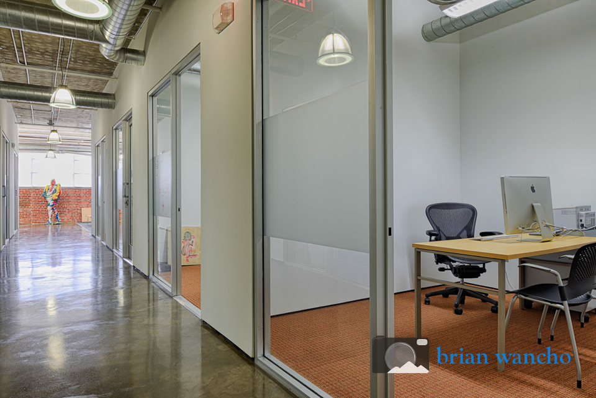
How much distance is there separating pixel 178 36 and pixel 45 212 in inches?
692

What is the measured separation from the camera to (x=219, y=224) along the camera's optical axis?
3428 mm

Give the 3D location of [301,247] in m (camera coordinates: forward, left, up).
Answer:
(2.55, -0.02, -0.31)

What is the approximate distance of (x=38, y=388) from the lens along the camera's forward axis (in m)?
2.46

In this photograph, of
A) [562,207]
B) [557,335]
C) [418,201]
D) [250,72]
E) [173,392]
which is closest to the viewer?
[173,392]

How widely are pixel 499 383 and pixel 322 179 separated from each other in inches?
68.3

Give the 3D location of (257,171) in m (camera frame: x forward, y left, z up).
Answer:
(2.84, 0.28, 0.19)

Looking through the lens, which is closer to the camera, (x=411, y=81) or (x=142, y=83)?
(x=411, y=81)

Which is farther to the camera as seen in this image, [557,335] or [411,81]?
[411,81]

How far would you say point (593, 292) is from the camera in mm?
3879

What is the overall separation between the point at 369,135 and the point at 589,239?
2.88m

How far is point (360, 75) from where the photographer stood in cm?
200

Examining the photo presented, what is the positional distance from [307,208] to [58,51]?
699 cm

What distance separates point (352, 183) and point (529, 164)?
3631 mm

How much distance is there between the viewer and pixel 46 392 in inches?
95.0

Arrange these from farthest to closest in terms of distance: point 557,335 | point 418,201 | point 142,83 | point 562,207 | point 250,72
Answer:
point 142,83, point 418,201, point 562,207, point 557,335, point 250,72

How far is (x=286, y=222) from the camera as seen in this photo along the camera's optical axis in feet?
8.54

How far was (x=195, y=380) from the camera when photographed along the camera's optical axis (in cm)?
256

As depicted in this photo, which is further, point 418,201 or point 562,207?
point 418,201

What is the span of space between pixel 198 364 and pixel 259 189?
4.25 feet

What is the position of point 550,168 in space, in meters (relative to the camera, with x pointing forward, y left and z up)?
(4.52, -2.85, 0.34)

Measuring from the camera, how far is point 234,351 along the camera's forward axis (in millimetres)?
3045

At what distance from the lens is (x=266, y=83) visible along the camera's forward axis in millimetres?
2842
